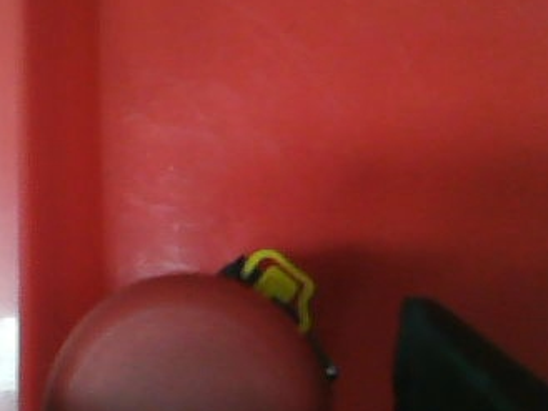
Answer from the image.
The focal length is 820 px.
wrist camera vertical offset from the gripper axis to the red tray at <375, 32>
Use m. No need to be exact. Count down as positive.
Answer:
-0.03
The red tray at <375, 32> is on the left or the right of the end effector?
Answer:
right
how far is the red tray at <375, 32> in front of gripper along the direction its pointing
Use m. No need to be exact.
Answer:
0.09
